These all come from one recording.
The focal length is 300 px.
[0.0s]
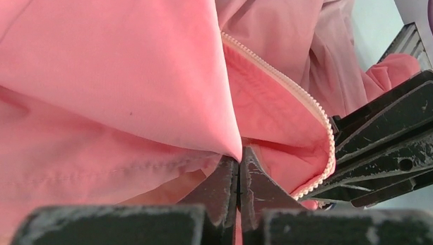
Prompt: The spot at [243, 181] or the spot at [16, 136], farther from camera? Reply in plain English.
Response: The spot at [16, 136].

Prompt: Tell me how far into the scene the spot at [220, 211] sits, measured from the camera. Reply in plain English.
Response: 3.0 in, roughly.

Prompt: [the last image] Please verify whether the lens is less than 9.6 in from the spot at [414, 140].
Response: Yes.

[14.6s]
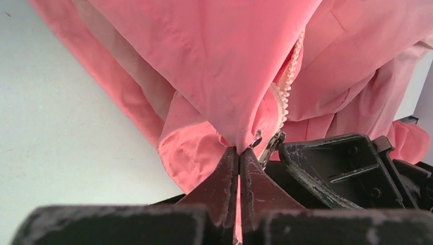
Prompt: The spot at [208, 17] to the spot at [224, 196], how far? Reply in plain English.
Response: Best guess: 4.1 in.

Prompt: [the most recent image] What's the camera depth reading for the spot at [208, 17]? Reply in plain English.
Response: Approximately 6.2 in.

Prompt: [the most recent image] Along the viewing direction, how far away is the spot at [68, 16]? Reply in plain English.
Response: Estimated at 6.8 in.

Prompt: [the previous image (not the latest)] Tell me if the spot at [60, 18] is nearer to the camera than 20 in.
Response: Yes.

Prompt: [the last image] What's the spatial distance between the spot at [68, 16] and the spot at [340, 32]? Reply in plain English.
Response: ~10.3 in

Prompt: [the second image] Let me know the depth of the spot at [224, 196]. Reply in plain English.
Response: The depth is 3.4 in.

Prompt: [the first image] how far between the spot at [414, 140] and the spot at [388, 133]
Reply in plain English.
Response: Approximately 0.6 in.

